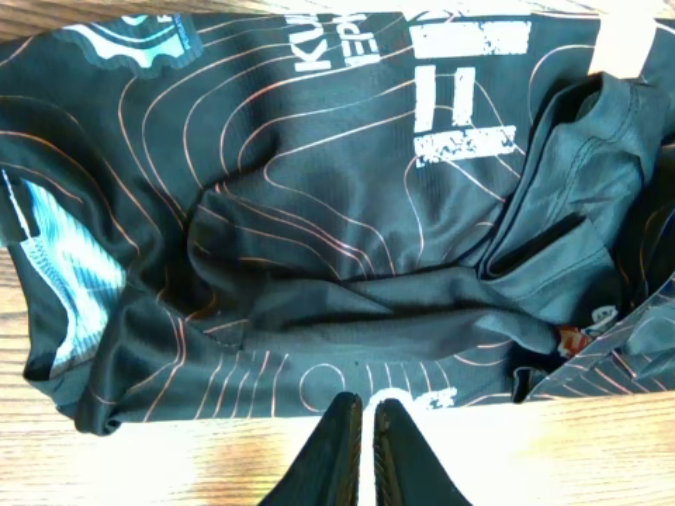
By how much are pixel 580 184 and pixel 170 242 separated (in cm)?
17.7

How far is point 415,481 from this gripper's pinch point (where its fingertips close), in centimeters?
3.6

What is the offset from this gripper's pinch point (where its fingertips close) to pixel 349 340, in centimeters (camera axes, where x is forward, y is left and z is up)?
(9.8, 0.1, -0.3)

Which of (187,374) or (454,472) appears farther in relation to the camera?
(454,472)

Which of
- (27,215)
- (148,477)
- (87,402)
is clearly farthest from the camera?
(148,477)

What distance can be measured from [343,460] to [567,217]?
17.5 centimetres

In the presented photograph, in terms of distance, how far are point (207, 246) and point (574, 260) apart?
6.41 inches

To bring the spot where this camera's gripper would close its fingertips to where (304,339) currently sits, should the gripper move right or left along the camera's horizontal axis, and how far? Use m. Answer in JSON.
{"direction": "left", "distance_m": 0.019}

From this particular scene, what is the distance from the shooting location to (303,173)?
0.564 ft

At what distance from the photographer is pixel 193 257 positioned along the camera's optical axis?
0.603 ft

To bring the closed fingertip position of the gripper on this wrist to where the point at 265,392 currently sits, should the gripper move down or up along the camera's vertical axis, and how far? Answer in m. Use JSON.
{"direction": "down", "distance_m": 0.037}

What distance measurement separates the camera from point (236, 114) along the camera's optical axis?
0.171 metres

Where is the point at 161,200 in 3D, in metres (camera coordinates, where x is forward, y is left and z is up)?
(0.181, 0.068, 0.020)

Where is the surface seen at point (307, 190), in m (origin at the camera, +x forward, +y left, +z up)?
(0.176, 0.011, 0.024)

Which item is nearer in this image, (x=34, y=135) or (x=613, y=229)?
(x=34, y=135)

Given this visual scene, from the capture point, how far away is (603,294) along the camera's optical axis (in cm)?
21.4

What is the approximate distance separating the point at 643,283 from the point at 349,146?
0.503 feet

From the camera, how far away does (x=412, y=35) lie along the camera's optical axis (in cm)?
16.0

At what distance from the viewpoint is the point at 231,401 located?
0.759 feet

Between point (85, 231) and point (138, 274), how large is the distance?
0.105 feet

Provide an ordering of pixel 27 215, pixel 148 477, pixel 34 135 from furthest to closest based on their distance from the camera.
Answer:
pixel 148 477 > pixel 27 215 > pixel 34 135

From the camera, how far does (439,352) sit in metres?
0.209

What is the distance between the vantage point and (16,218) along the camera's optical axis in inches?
6.95

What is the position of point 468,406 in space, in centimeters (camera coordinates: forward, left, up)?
(26.9, -7.9, -9.3)

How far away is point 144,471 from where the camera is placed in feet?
0.838

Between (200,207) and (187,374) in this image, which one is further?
(187,374)

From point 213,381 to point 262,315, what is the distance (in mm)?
60
